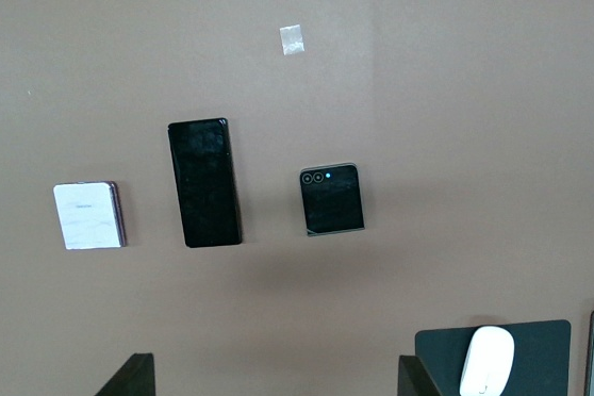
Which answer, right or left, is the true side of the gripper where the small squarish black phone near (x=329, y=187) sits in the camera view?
Right
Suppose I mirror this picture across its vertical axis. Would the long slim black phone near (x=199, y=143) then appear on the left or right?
Right
